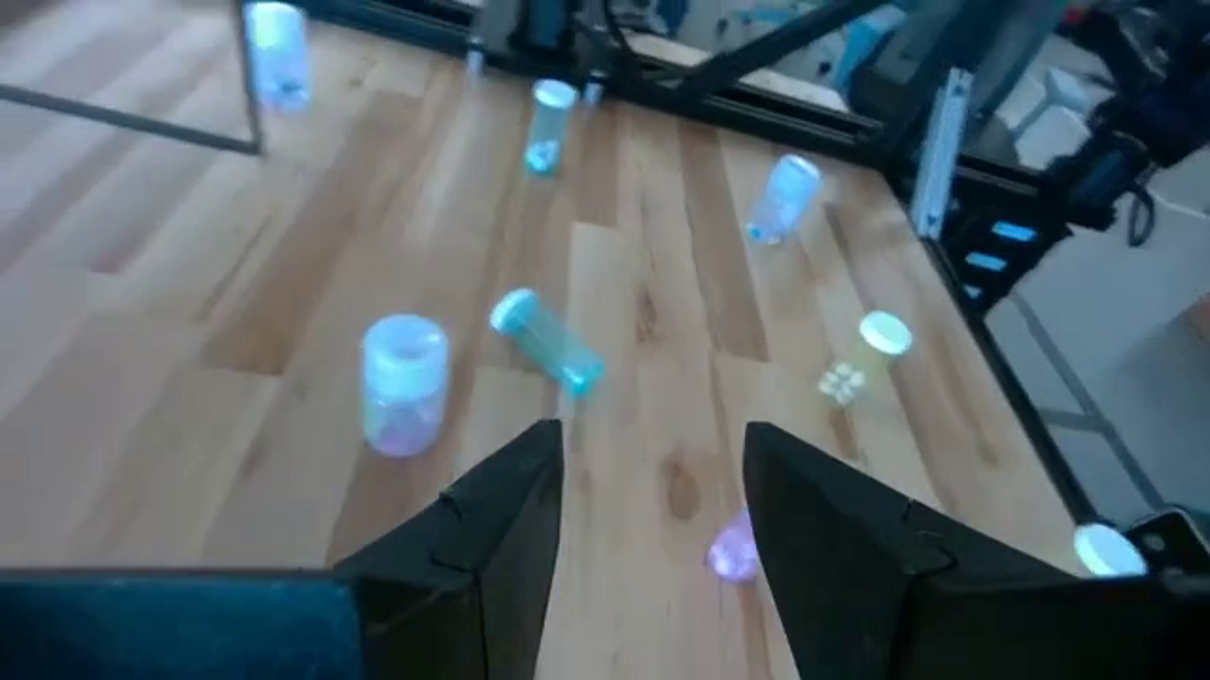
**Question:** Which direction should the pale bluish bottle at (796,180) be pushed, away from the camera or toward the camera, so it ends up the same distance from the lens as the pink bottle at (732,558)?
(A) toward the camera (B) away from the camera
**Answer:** A

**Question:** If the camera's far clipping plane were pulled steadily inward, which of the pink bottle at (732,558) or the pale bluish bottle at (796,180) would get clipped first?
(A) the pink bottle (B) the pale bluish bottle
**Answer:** B

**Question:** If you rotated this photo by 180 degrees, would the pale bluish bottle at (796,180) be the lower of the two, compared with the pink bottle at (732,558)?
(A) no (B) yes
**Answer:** B

